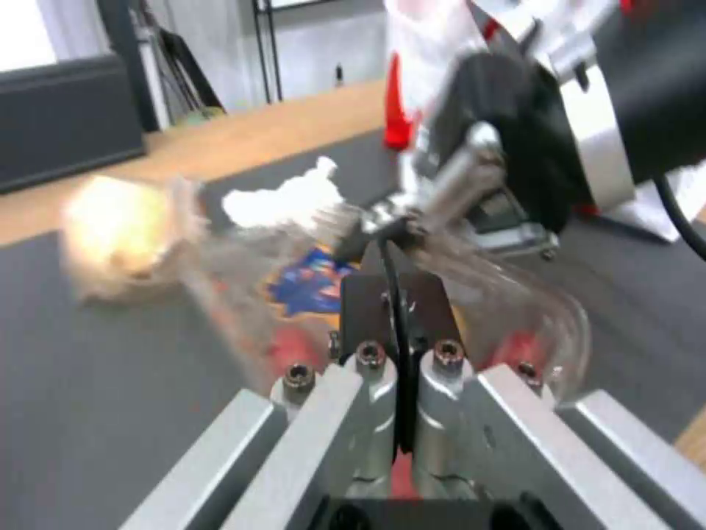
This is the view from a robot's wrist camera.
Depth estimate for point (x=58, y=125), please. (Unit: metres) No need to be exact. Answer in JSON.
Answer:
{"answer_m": 0.45}
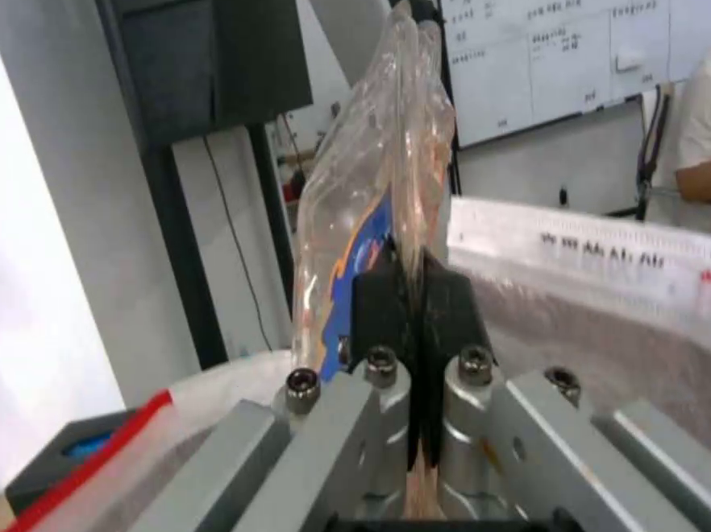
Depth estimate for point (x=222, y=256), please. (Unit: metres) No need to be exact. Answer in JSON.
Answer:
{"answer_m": 1.03}
